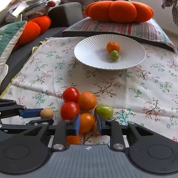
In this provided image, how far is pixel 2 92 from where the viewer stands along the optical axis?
294 millimetres

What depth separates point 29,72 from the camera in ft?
1.072

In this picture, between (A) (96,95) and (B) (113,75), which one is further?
(B) (113,75)

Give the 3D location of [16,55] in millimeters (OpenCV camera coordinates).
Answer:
(-360, -172, 395)

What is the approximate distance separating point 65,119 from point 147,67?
0.867 feet

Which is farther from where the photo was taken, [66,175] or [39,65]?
[39,65]

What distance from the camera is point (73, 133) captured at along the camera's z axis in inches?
3.49

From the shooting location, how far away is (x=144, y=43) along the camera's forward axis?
342 mm

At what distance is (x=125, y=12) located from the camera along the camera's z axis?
1.004 ft

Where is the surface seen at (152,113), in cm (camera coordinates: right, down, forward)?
(12.9, 4.9, 17.3)

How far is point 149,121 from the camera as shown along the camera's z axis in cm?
16.6

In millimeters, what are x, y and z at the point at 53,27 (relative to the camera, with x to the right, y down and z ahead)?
(-235, -414, 569)

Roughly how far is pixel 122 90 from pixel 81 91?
0.305 ft

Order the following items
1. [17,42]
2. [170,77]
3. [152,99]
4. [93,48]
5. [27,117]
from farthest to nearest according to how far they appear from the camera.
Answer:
1. [17,42]
2. [93,48]
3. [170,77]
4. [152,99]
5. [27,117]

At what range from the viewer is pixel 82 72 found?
0.910ft

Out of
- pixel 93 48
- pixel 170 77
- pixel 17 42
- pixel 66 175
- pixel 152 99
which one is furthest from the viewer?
pixel 17 42

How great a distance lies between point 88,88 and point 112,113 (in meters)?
0.089

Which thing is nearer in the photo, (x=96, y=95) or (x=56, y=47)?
(x=96, y=95)

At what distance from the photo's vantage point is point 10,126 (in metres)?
0.105

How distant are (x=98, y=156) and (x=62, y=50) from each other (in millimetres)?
404

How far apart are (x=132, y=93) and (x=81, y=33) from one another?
1.209 ft

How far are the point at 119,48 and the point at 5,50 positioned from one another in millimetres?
446

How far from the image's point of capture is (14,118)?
0.687 ft
